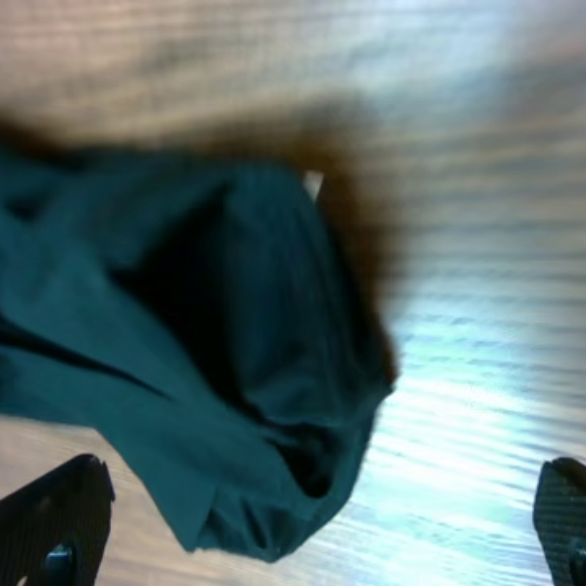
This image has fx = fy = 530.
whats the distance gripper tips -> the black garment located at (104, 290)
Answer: 116 millimeters
